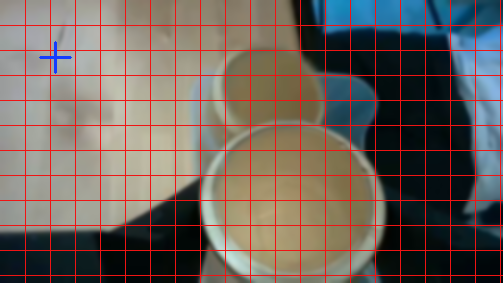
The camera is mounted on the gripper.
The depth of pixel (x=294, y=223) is 80 mm.
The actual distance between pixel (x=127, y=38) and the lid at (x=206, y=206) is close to 219 mm.
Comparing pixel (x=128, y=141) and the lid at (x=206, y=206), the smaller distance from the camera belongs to the lid at (x=206, y=206).
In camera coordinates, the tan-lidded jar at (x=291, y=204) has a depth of 83 mm.
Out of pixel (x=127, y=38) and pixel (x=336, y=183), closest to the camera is pixel (x=336, y=183).
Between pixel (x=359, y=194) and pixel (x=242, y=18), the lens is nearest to pixel (x=359, y=194).
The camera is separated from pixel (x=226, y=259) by 68 mm.
